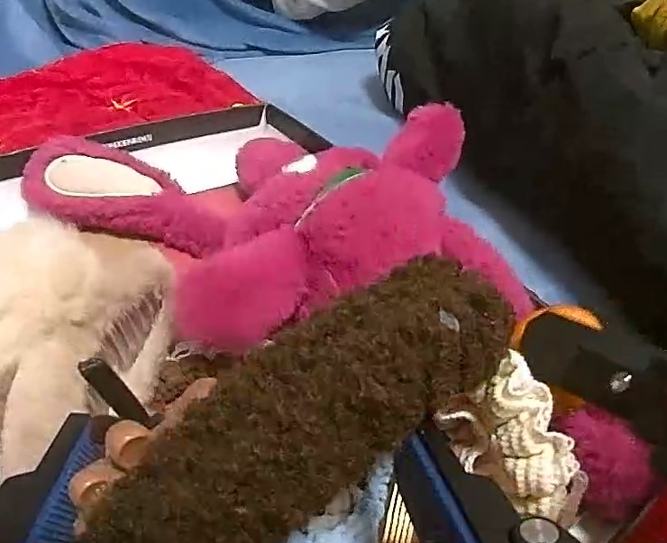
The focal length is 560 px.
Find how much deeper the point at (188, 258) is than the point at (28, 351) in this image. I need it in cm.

13.2 centimetres

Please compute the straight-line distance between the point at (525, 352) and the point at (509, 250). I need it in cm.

20.6 centimetres

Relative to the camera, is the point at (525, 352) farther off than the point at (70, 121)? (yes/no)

no

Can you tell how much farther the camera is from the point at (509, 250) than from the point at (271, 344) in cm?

24.4 centimetres

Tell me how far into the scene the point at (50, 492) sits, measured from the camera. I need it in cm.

7.8 centimetres

